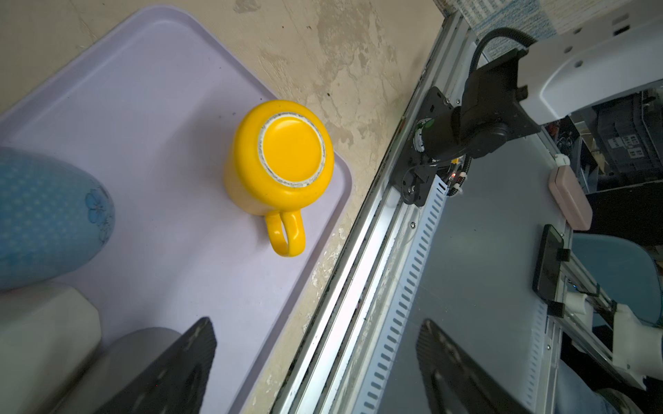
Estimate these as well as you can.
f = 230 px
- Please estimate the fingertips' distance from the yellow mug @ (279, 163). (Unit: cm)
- about 10.3 cm
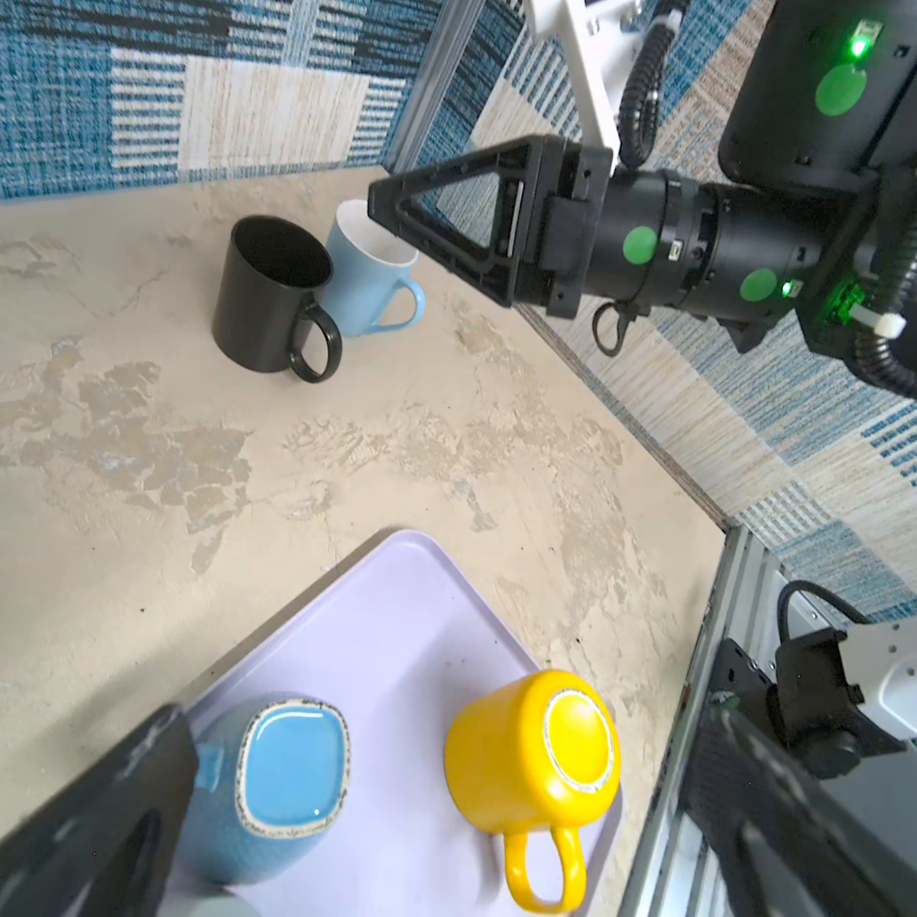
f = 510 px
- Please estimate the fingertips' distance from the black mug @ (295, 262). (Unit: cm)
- about 43.4 cm
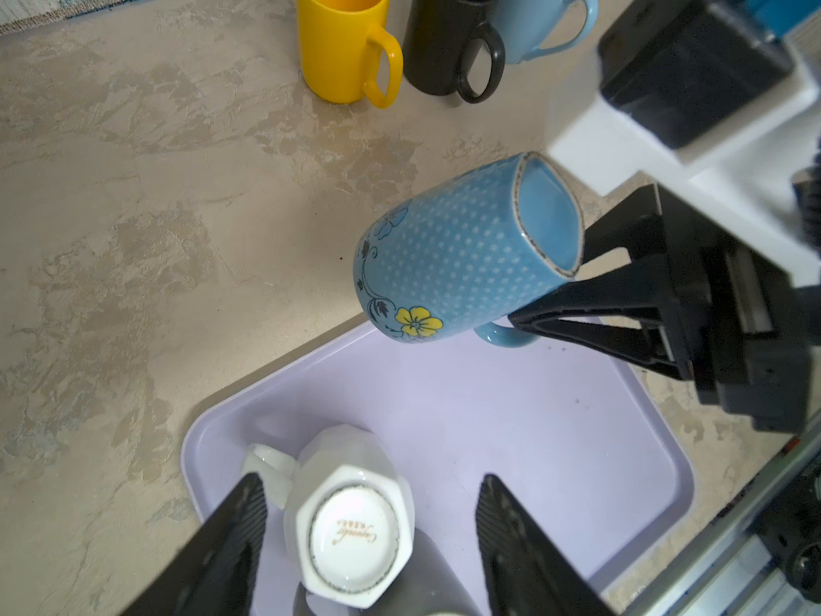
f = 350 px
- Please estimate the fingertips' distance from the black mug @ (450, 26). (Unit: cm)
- about 36.2 cm
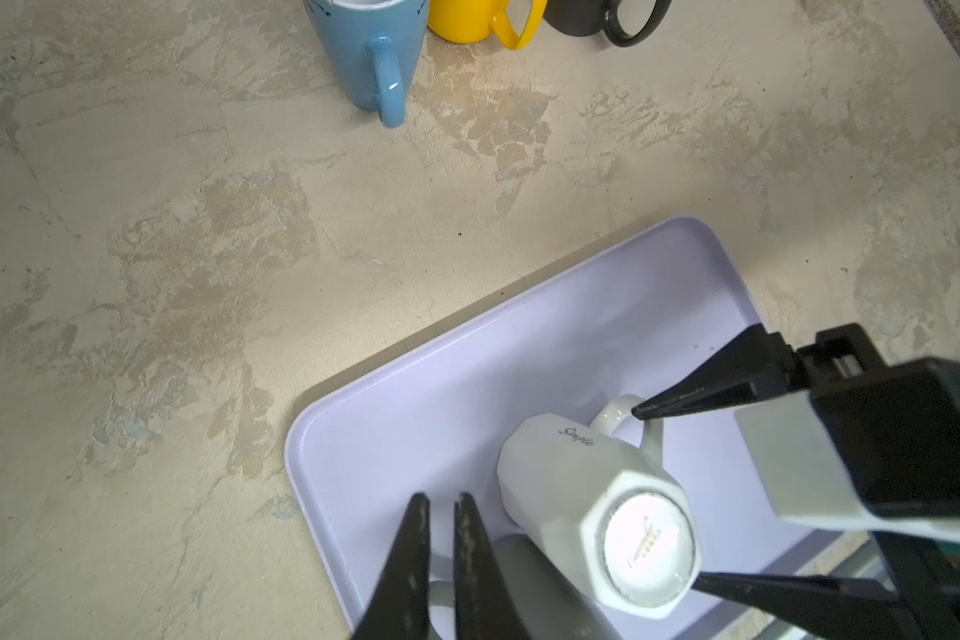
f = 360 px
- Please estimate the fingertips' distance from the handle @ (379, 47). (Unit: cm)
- about 23.0 cm
